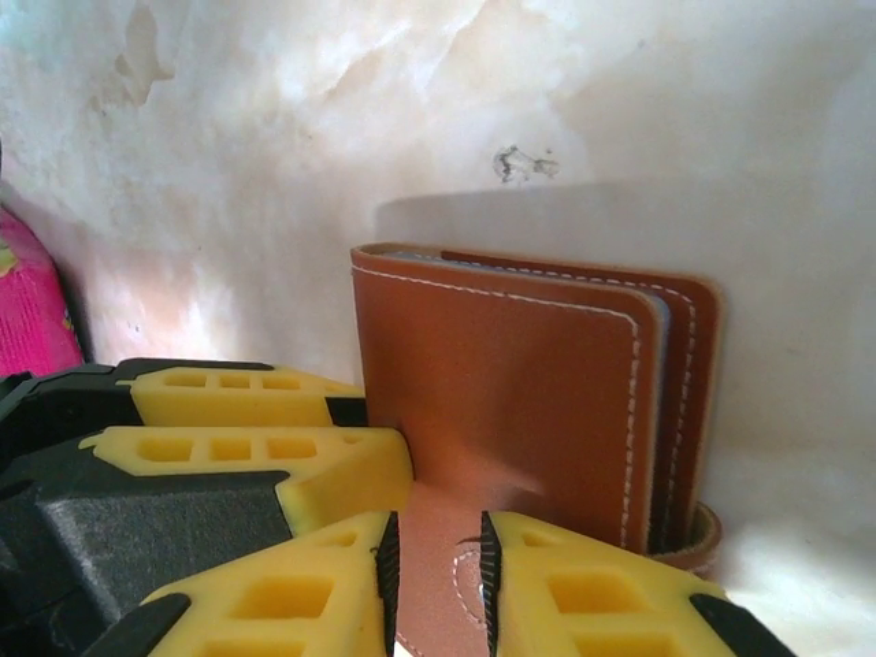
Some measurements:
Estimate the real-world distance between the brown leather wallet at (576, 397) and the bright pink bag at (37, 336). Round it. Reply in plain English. approx 12 inches
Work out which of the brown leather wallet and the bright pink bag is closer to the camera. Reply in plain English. That would be the brown leather wallet.
